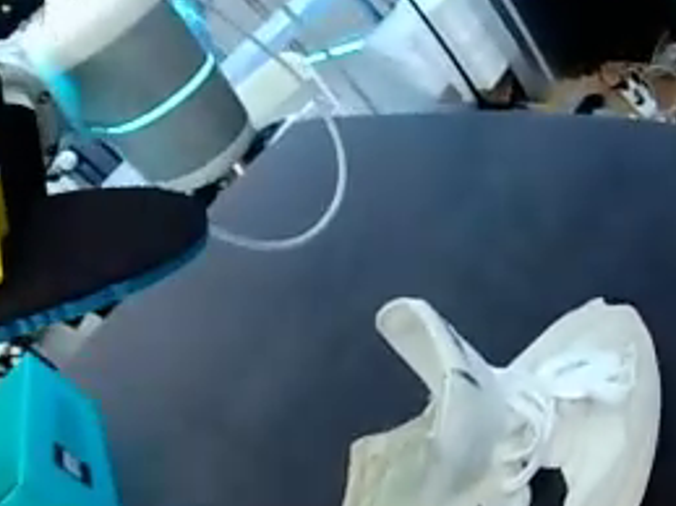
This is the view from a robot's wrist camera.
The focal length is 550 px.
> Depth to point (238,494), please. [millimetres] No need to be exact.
around 445 mm
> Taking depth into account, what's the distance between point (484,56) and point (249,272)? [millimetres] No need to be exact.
around 1724 mm
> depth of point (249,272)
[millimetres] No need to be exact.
around 769 mm
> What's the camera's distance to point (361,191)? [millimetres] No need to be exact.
around 734 mm
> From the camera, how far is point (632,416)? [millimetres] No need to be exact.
around 254 mm
